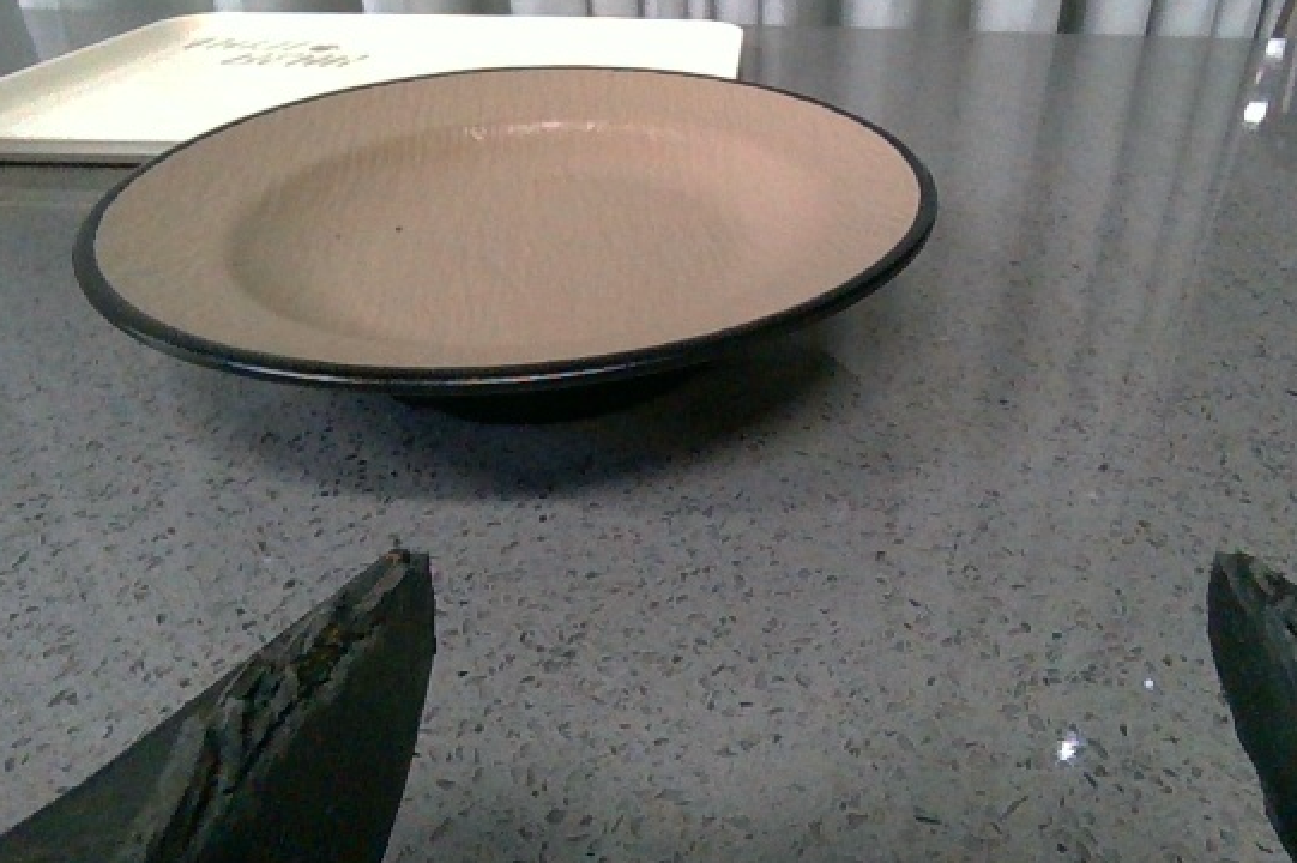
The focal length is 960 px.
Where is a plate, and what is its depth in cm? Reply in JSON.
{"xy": [533, 228], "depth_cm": 31.0}
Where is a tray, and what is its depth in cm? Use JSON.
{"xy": [149, 89], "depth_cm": 52.2}
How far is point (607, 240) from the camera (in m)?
0.304
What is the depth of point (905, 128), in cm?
48.6
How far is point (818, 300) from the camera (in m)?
0.208
